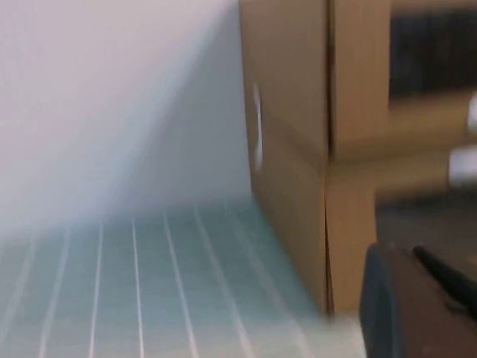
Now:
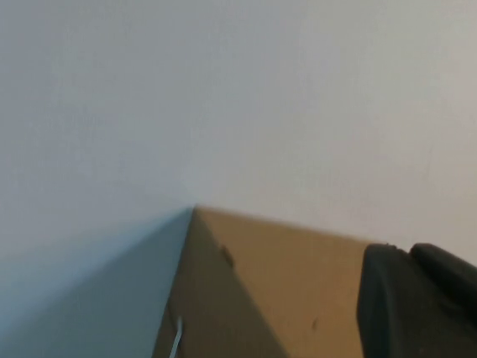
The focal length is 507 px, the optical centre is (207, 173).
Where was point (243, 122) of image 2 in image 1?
out of view
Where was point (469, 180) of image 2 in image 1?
out of view
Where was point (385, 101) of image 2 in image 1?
out of view
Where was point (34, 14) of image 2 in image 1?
out of view
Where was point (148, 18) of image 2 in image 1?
out of view
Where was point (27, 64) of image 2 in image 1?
out of view
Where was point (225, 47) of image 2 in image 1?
out of view
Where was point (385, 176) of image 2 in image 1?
out of view
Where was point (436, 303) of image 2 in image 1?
on the gripper
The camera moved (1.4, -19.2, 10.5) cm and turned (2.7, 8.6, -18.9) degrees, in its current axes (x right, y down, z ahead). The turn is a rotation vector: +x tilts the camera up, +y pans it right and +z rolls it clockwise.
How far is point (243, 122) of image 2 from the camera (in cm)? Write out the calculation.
In image 1: out of view, so can't triangulate
Estimated depth ~ 46.3 cm
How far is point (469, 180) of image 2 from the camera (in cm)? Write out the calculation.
In image 1: out of view, so can't triangulate
Estimated depth ~ 54.4 cm
